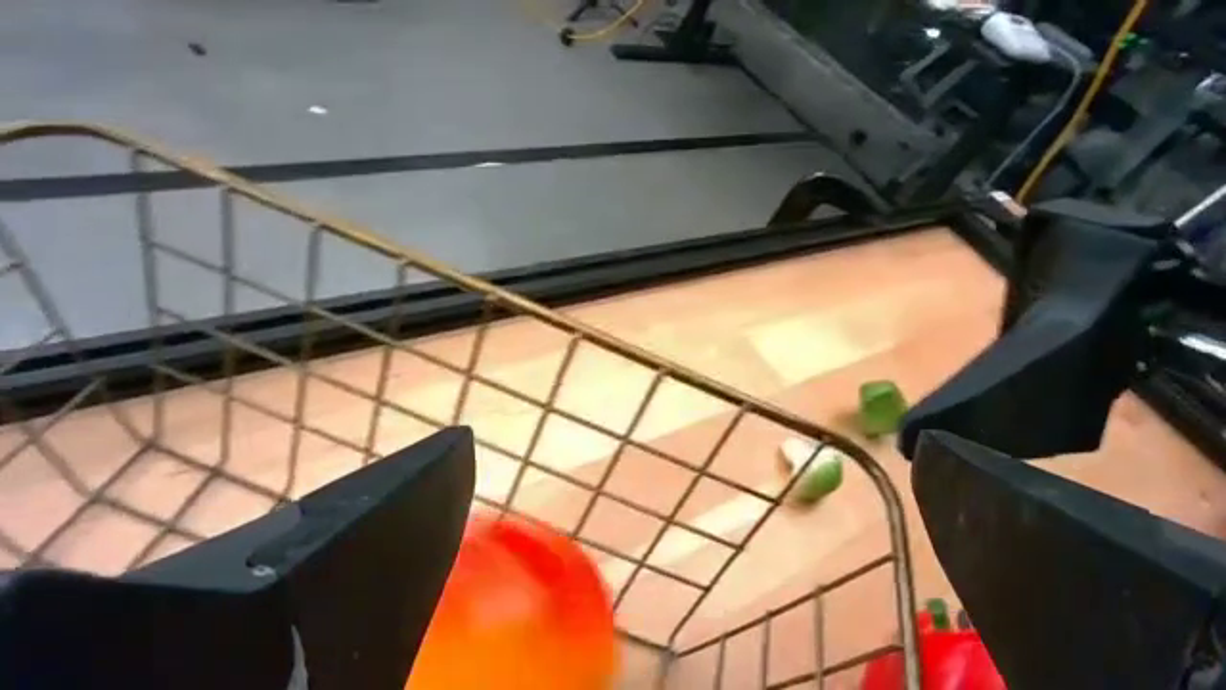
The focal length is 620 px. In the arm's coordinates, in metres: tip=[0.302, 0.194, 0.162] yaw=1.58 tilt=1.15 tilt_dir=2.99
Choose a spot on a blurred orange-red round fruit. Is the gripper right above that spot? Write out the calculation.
Blurred orange-red round fruit: at (510, 604)
Spot straight below the gripper: (552, 627)
Gap right in the picture ≈ -0.012 m
Gap up in the picture ≈ 0.003 m
Picture right, in the arm's axes = (cos(yaw), sin(yaw)) = (cos(1.58), sin(1.58)) = (-0.009, 1.000)
Picture up, in the arm's axes = (-sin(yaw), cos(yaw)) = (-1.000, -0.009)
Move = gap right × picture right + gap up × picture up = -0.012 × (-0.009, 1.000) + 0.003 × (-1.000, -0.009) = (-0.003, -0.012) m
Goal = tip + move = (0.302, 0.194) + (-0.003, -0.012) = (0.299, 0.182) m
Distance to move = √((-0.003)² + (-0.012)²) = 0.012 m
Lined up (within 0.02 m)? 0.012 < 0.02, so yes
